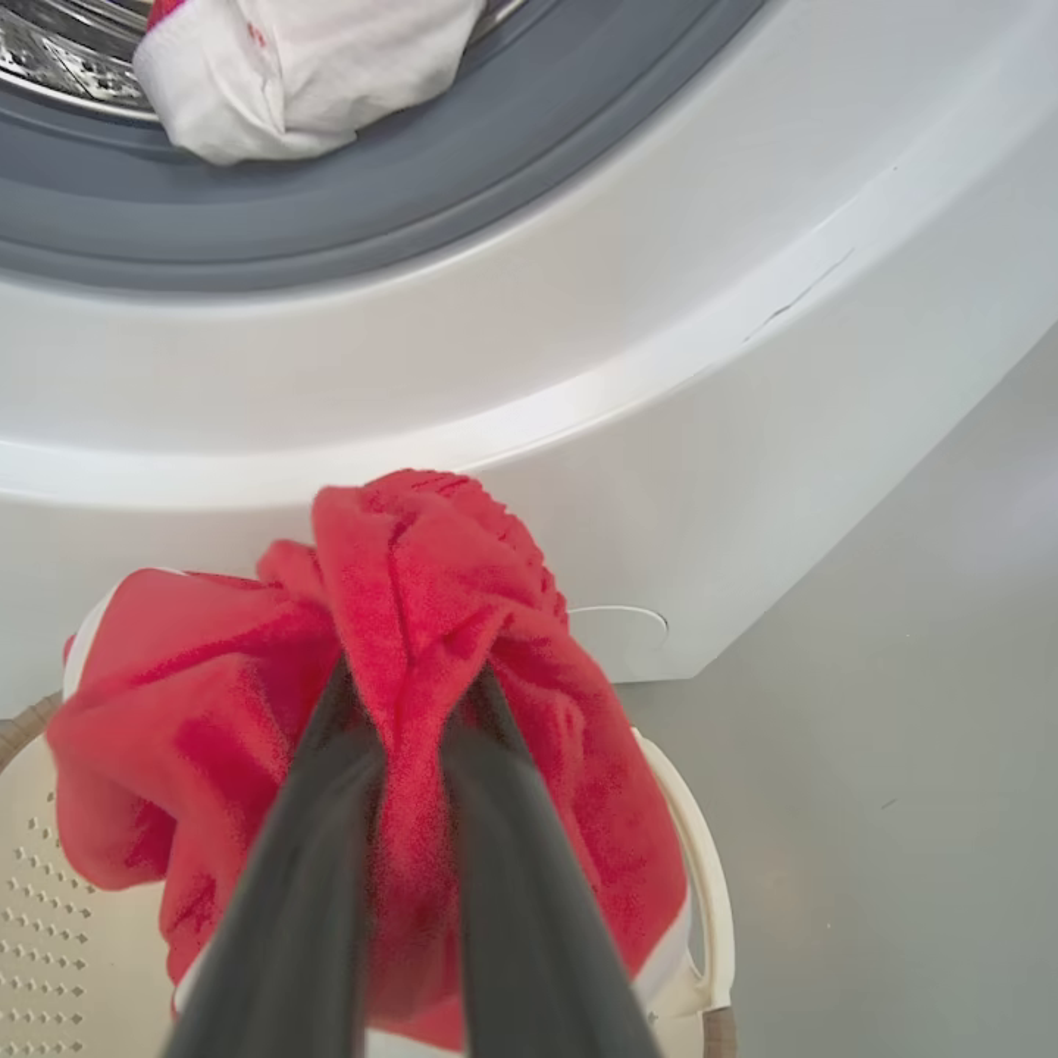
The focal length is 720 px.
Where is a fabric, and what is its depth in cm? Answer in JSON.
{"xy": [268, 75], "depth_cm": 20.7}
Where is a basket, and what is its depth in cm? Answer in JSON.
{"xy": [53, 989], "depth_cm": 32.0}
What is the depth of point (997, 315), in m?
0.225
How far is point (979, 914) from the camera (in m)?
0.428
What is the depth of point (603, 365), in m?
0.244
